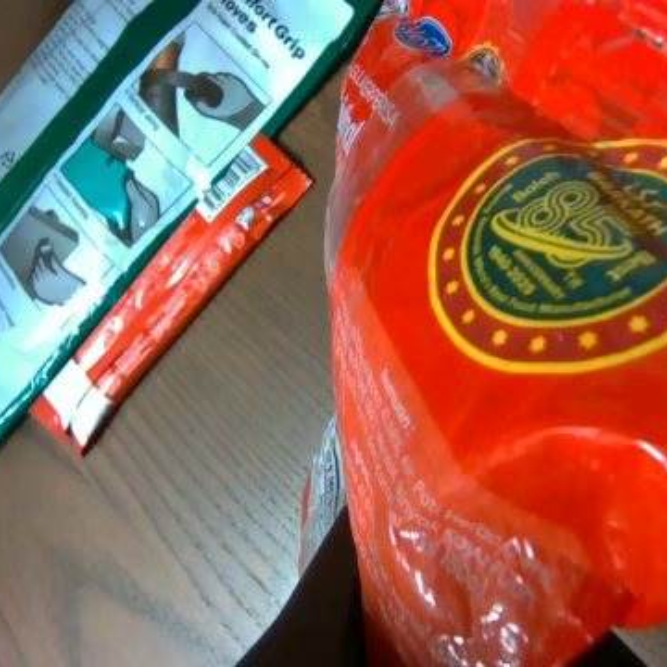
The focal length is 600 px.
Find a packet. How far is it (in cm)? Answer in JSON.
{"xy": [262, 188], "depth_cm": 23.6}
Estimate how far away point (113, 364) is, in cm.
24.6
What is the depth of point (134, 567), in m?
0.241
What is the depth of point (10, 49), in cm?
30.5
